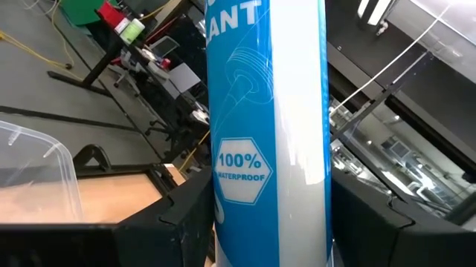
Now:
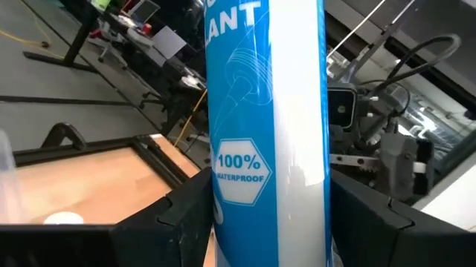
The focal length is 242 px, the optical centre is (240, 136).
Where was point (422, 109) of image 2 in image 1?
[420, 166]
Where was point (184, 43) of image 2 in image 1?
[198, 80]
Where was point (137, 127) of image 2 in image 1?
[141, 153]
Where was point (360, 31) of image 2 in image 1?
[366, 90]
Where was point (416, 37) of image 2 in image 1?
[415, 98]
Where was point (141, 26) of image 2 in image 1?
[160, 60]
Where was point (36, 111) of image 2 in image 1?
[48, 127]
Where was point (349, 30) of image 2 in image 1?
[355, 86]
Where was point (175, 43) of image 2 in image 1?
[190, 79]
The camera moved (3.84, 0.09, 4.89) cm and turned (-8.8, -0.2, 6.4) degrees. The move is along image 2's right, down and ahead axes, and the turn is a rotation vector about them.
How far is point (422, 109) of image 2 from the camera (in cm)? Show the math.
In image 1: (420, 166)
Lens distortion: small
Without the rotation = (420, 166) rotated by (8.8, 0.2, -6.4) degrees = (421, 108)
Disparity in x = 421 − 422 = -1 px, too small to triangulate
Depth by eye ≈ 272.6 cm
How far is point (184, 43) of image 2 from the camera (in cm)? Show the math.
In image 1: (198, 80)
Lens distortion: small
Without the rotation = (198, 80) rotated by (8.8, 0.2, -6.4) degrees = (188, 45)
Disparity in x = 188 − 184 = 4 px, too small to triangulate
Depth by eye ≈ 267.3 cm
